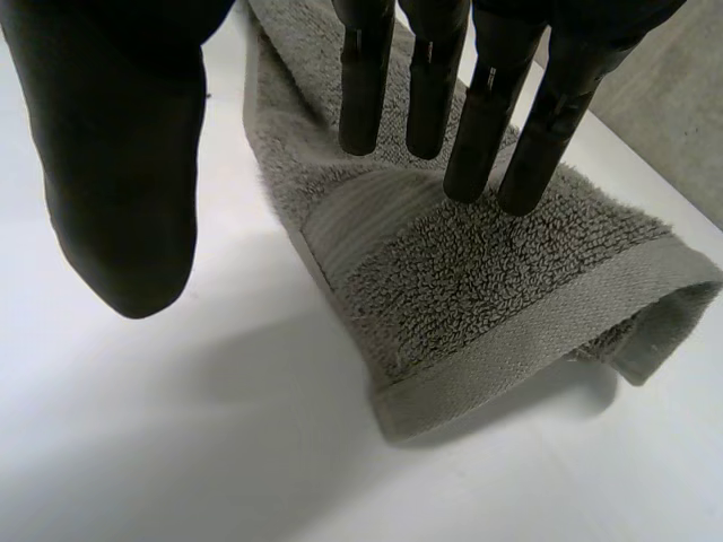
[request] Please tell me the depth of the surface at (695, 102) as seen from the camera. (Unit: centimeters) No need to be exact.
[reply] 57 centimeters
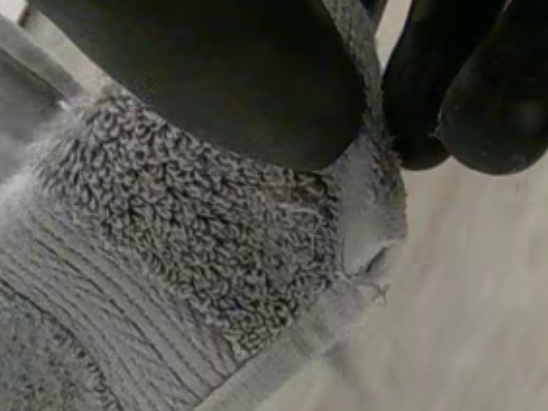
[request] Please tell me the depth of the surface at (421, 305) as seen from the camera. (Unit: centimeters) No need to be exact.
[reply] 58 centimeters
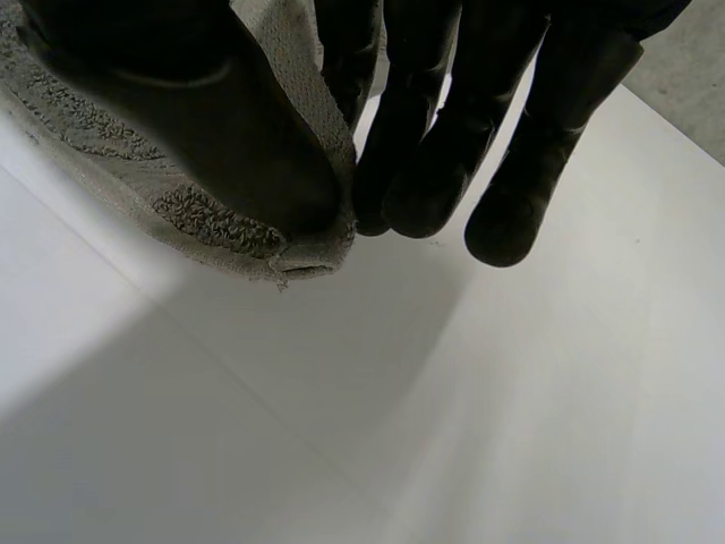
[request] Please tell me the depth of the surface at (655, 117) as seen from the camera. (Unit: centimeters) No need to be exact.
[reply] 48 centimeters
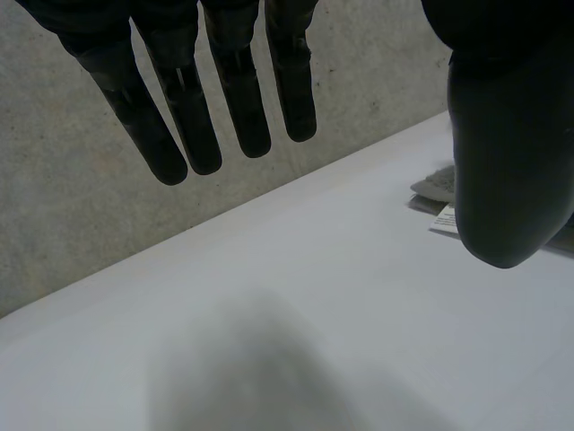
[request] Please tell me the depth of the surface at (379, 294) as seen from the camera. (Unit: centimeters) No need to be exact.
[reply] 25 centimeters
